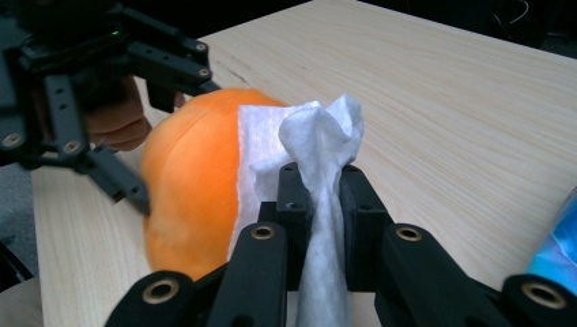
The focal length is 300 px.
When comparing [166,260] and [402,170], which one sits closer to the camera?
[166,260]

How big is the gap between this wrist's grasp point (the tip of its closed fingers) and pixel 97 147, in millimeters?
102

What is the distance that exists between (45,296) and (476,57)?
0.520 m

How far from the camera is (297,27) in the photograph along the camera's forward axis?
1.725ft

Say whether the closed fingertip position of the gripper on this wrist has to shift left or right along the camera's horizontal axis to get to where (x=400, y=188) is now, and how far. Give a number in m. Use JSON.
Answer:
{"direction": "right", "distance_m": 0.086}

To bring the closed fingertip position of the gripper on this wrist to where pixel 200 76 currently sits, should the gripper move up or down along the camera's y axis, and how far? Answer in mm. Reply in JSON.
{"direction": "up", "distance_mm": 58}

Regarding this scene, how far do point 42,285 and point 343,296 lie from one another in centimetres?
24.7

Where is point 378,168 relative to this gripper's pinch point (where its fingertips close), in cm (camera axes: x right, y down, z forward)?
(7.4, -0.2, 15.6)

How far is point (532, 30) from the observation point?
1.380 meters

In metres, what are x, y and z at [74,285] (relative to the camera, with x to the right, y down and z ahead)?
(-0.156, 0.089, 0.214)

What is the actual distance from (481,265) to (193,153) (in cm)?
20.0

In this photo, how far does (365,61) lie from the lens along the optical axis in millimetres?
413

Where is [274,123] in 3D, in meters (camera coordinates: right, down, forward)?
(-0.006, -0.017, 0.125)

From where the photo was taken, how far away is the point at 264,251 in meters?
0.063

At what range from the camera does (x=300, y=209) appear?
0.074 meters

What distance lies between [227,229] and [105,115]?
145 mm

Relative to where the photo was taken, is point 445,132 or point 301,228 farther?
point 445,132

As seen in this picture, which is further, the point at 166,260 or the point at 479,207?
the point at 479,207

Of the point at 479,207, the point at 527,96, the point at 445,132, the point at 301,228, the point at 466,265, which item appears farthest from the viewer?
the point at 527,96

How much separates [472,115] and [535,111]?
0.063m

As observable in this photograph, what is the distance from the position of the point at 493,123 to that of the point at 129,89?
330 mm

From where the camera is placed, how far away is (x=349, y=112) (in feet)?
0.360

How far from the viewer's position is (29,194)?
1.241 metres

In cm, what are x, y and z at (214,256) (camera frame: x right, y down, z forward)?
(-2.7, 3.4, 10.7)

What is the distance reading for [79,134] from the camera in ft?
0.453

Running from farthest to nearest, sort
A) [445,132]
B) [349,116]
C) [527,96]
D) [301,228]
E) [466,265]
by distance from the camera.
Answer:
[527,96] > [445,132] > [466,265] > [349,116] > [301,228]

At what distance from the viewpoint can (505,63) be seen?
14.84 inches
